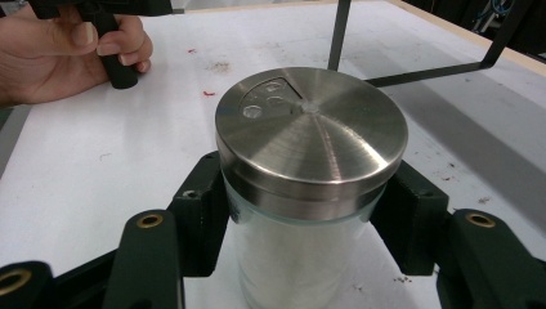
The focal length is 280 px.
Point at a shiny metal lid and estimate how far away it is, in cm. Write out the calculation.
Location: (312, 128)
Edges: (218, 144), (404, 144)
Apparent size = 404 - 218 = 186 px
Real size ≈ 3.6 cm
Distance = focal length · real size / apparent size = 280 · 3.6 / 186 = 5.4 cm
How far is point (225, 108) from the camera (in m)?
0.060
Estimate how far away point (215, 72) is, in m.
0.290
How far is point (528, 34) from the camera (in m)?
1.776
